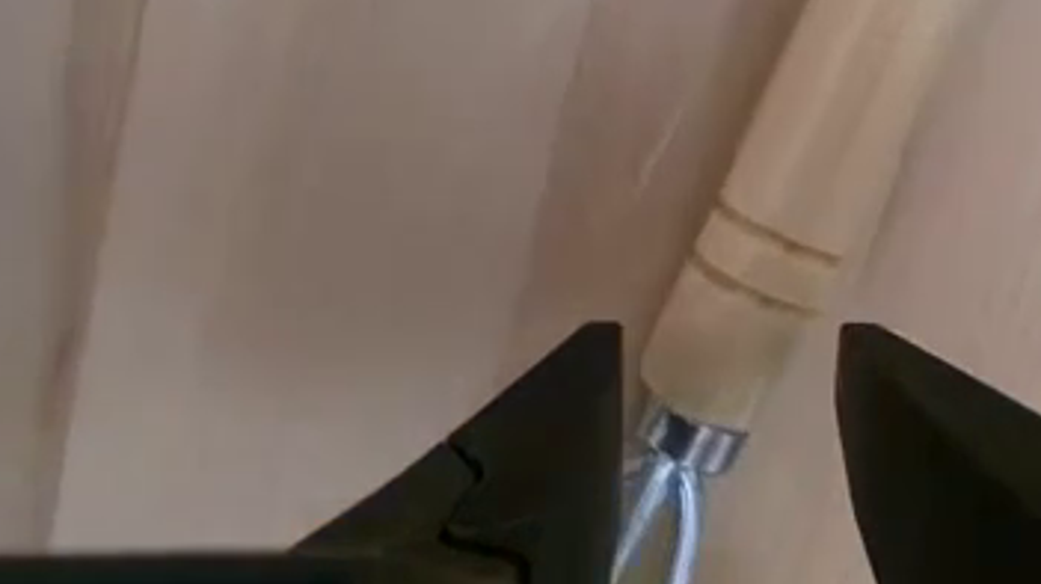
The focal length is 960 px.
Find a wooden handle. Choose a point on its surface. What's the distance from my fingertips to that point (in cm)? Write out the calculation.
Where the fingertips would meet: pixel (737, 376), depth: about 11.0 cm
Wooden handle: pixel (814, 167), depth: about 11.1 cm
Ahead = object depth - fingertip depth = 11.1 - 11.0 = 0.1 cm
Right of the fingertips: about 0.9 cm
Down from the fingertips: about -2.4 cm
Total distance = sqrt(ahead^2 + right^2 + down^2) = sqrt(0.1^2 + 0.9^2 + (-2.4)^2) = 2.6 cm
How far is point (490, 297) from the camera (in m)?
0.118
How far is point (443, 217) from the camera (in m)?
0.114
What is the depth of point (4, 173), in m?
0.098
